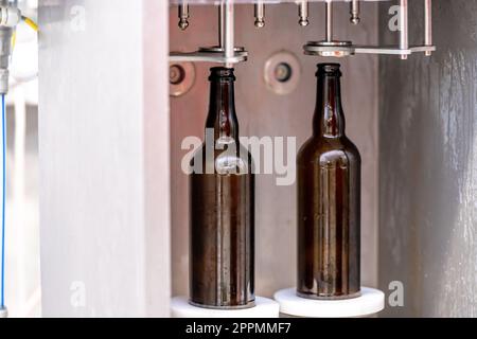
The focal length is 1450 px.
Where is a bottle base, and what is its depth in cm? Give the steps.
Location: (224, 307)
Edges: (189, 303), (254, 306)
Size in the image = √((254 − 189)² + (306 − 303)²) = 65 px
Real size ≈ 8.2 cm
Depth = focal length × real size / size in the image = 1450 × 8.2 / 65 = 182.9 cm
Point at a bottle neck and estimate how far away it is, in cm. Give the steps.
Location: (329, 108)
Edges: (329, 74), (329, 137)
Size in the image = 137 − 74 = 63 px
Real size ≈ 8.1 cm
Depth = focal length × real size / size in the image = 1450 × 8.1 / 63 = 186.4 cm
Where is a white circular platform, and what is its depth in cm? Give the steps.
Location: (331, 306)
Edges: (280, 305), (384, 304)
Size in the image = √((384 − 280)² + (305 − 304)²) = 104 px
Real size ≈ 13.1 cm
Depth = focal length × real size / size in the image = 1450 × 13.1 / 104 = 182.6 cm
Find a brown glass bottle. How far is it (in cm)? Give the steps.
Location: (222, 208)
Edges: (222, 68), (222, 307)
Size in the image = 307 − 68 = 239 px
Real size ≈ 29.9 cm
Depth = focal length × real size / size in the image = 1450 × 29.9 / 239 = 181.4 cm
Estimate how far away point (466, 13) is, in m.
1.801
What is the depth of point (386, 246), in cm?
201.5
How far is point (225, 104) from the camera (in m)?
1.810
